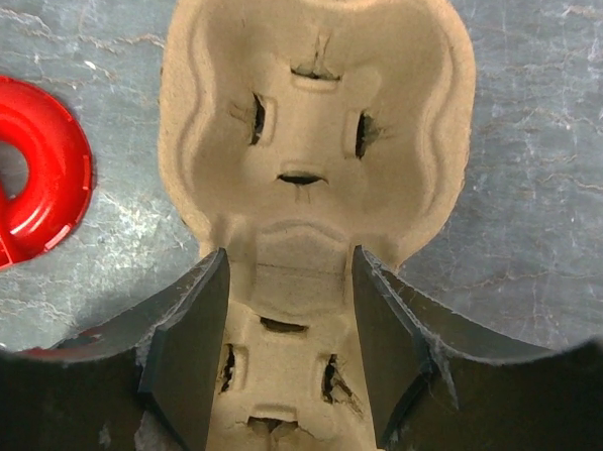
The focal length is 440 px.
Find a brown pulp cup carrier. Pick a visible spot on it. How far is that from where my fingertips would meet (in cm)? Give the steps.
Where the fingertips would meet: pixel (290, 259), depth ≈ 15.0 cm
Brown pulp cup carrier: pixel (319, 80), depth ≈ 18.5 cm
Ahead = object depth − fingertip depth = 18.5 − 15.0 = 3.5 cm
Right of the fingertips ≈ 1.2 cm
Down from the fingertips ≈ -7.2 cm
Straight-line distance = √(ahead² + right² + down²) = √(3.5² + 1.2² + (-7.2)²) = 8.1 cm
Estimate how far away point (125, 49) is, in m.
0.223
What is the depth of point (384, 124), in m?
0.175
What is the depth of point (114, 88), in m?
0.223
